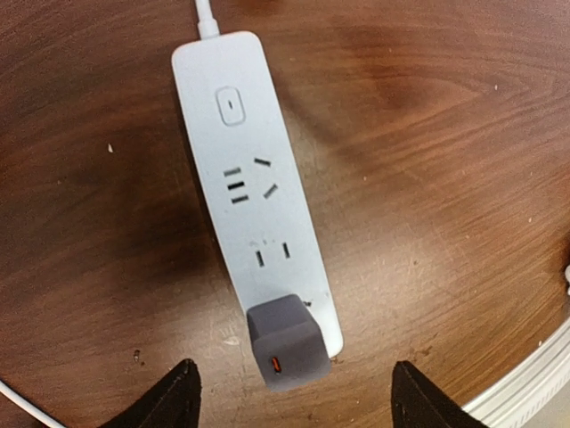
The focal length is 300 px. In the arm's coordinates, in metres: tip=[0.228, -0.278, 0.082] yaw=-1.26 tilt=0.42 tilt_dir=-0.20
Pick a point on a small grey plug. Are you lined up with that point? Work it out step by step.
Small grey plug: pixel (288, 343)
Going straight down, the gripper lands at: (288, 358)
Gap right in the image ≈ 0.000 m
Gap up in the image ≈ 0.006 m
Image right, in the arm's axes = (cos(yaw), sin(yaw)) = (cos(-1.26), sin(-1.26)) = (0.306, -0.952)
Image up, in the arm's axes = (-sin(yaw), cos(yaw)) = (0.952, 0.306)
Move = gap right · image right + gap up · image up = 0.000 · (0.306, -0.952) + 0.006 · (0.952, 0.306) = (0.006, 0.002) m
Target = tip + move = (0.228, -0.278) + (0.006, 0.002) = (0.234, -0.276) m
Length of the move = √(0.006² + 0.002²) = 0.006 m
Lined up (within 0.02 m)? 0.006 < 0.02, so yes
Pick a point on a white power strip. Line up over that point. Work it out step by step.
White power strip: pixel (240, 144)
Going straight down, the gripper lands at: (288, 358)
Gap right in the image ≈ -0.016 m
Gap up in the image ≈ 0.085 m
Image right, in the arm's axes = (cos(yaw), sin(yaw)) = (cos(-1.26), sin(-1.26)) = (0.306, -0.952)
Image up, in the arm's axes = (-sin(yaw), cos(yaw)) = (0.952, 0.306)
Move = gap right · image right + gap up · image up = -0.016 · (0.306, -0.952) + 0.085 · (0.952, 0.306) = (0.076, 0.041) m
Target = tip + move = (0.228, -0.278) + (0.076, 0.041) = (0.304, -0.237) m
Length of the move = √(0.076² + 0.041²) = 0.086 m
Lined up already (within 0.02 m)? 0.086 ≥ 0.02, so no
